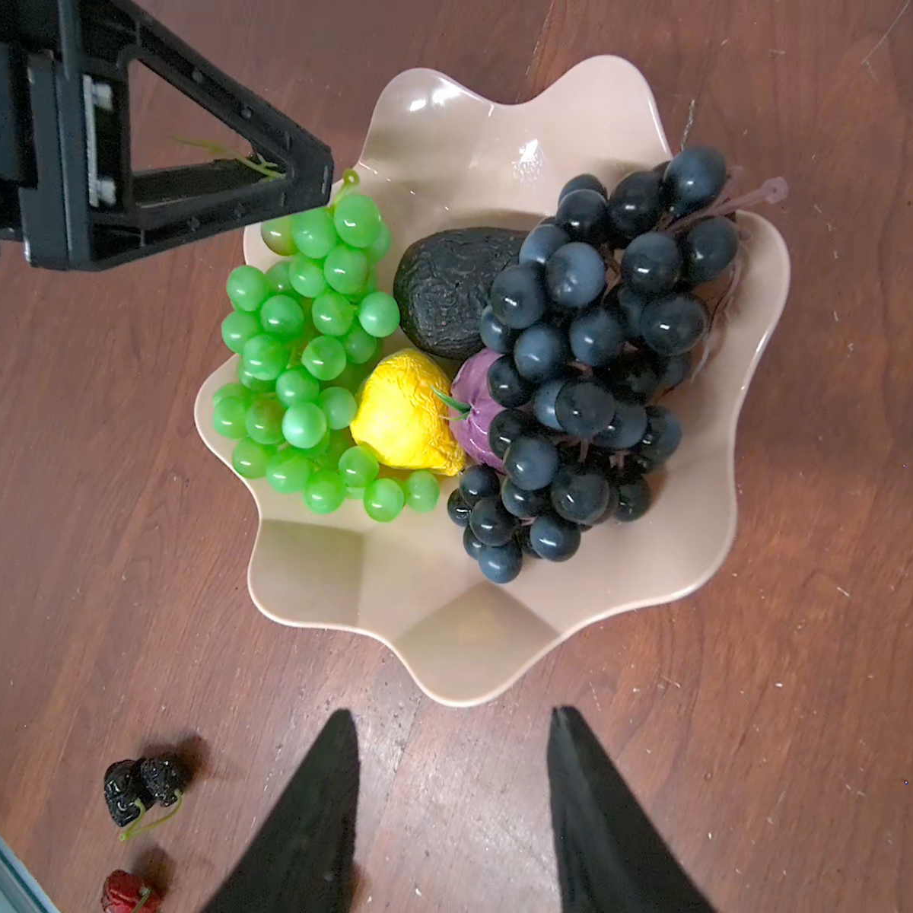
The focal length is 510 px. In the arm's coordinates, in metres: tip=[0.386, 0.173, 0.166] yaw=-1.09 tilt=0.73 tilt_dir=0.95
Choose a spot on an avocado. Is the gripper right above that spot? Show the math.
Avocado: at (449, 268)
Spot straight below the gripper: (555, 639)
Gap right in the image ~ -0.040 m
Gap up in the image ~ 0.142 m
Image right, in the arm's axes = (cos(yaw), sin(yaw)) = (cos(-1.09), sin(-1.09)) = (0.462, -0.887)
Image up, in the arm's axes = (-sin(yaw), cos(yaw)) = (0.887, 0.462)
Move = gap right * image right + gap up * image up = -0.040 * (0.462, -0.887) + 0.142 * (0.887, 0.462) = (0.107, 0.101) m
Target = tip + move = (0.386, 0.173) + (0.107, 0.101) = (0.493, 0.274) m
Length of the move = sqrt(0.107**2 + 0.101**2) = 0.147 m
Lined up (within 0.02 m)? 0.147 >= 0.02, so no
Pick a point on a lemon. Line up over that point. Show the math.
Lemon: at (399, 423)
Spot straight below the gripper: (555, 639)
Gap right in the image ~ -0.067 m
Gap up in the image ~ 0.083 m
Image right, in the arm's axes = (cos(yaw), sin(yaw)) = (cos(-1.09), sin(-1.09)) = (0.462, -0.887)
Image up, in the arm's axes = (-sin(yaw), cos(yaw)) = (0.887, 0.462)
Move = gap right * image right + gap up * image up = -0.067 * (0.462, -0.887) + 0.083 * (0.887, 0.462) = (0.043, 0.098) m
Target = tip + move = (0.386, 0.173) + (0.043, 0.098) = (0.429, 0.271) m
Length of the move = sqrt(0.043**2 + 0.098**2) = 0.107 m
Lined up to begin with (within 0.02 m)? 0.107 >= 0.02, so no
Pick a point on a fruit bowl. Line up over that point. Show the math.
Fruit bowl: at (464, 160)
Spot straight below the gripper: (555, 639)
Gap right in the image ~ -0.039 m
Gap up in the image ~ 0.206 m
Image right, in the arm's axes = (cos(yaw), sin(yaw)) = (cos(-1.09), sin(-1.09)) = (0.462, -0.887)
Image up, in the arm's axes = (-sin(yaw), cos(yaw)) = (0.887, 0.462)
Move = gap right * image right + gap up * image up = -0.039 * (0.462, -0.887) + 0.206 * (0.887, 0.462) = (0.165, 0.130) m
Target = tip + move = (0.386, 0.173) + (0.165, 0.130) = (0.551, 0.303) m
Length of the move = sqrt(0.165**2 + 0.130**2) = 0.210 m
Lined up to begin with (within 0.02 m)? 0.210 >= 0.02, so no
